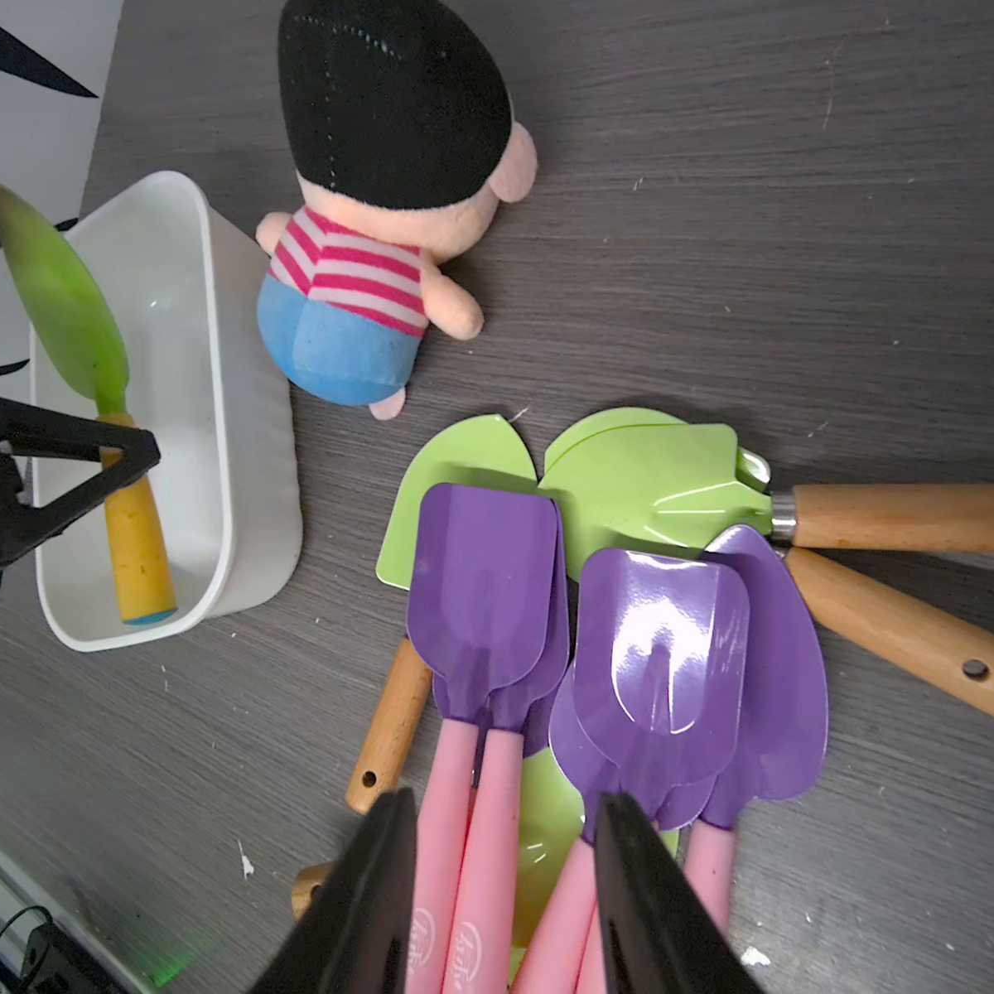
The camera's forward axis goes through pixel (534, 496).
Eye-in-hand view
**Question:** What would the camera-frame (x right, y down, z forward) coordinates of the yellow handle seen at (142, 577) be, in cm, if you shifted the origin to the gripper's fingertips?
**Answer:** [-18.3, -1.6, 17.7]

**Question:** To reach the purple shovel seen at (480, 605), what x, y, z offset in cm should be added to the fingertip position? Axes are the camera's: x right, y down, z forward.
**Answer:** [-1.8, -0.4, 16.9]

